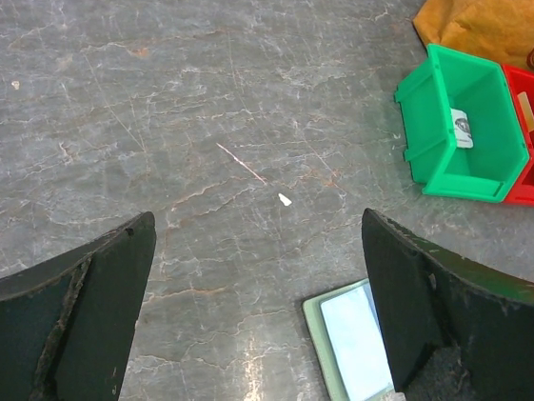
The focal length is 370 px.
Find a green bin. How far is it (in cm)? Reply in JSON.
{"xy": [459, 81], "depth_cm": 51.1}
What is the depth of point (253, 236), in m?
0.377
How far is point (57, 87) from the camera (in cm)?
36.8
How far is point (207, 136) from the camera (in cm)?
40.2
